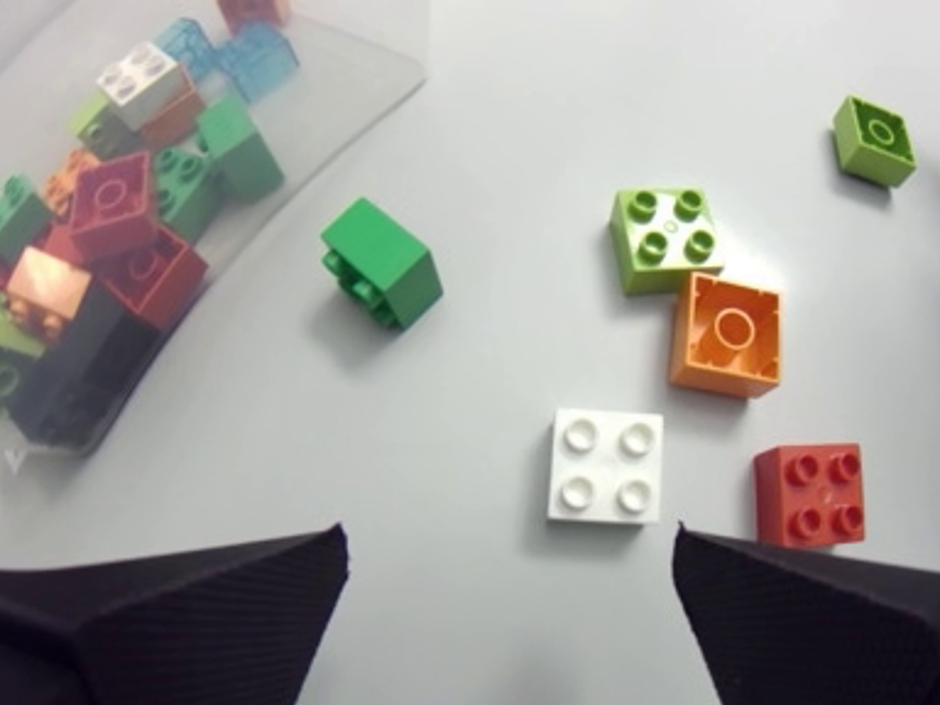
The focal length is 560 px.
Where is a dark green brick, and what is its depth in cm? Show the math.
Position in the image: (383, 260)
Opposite edges: (351, 293), (411, 233)
Apparent size = √((411 - 351)² + (293 - 233)²) = 85 px
Actual size ≈ 2.5 cm
Depth = focal length × actual size / apparent size = 560 × 2.5 / 85 = 16.5 cm
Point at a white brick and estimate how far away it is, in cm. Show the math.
Position in the image: (608, 466)
Opposite edges: (549, 464), (661, 470)
Apparent size = √((661 - 549)² + (470 - 464)²) = 112 px
Actual size ≈ 3.2 cm
Depth = focal length × actual size / apparent size = 560 × 3.2 / 112 = 16.0 cm
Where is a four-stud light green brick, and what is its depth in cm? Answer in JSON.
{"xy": [667, 238], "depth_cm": 16.6}
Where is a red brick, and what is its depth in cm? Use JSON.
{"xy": [809, 490], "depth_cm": 14.9}
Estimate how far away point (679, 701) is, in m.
0.152
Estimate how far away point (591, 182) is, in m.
0.196
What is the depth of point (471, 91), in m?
0.210
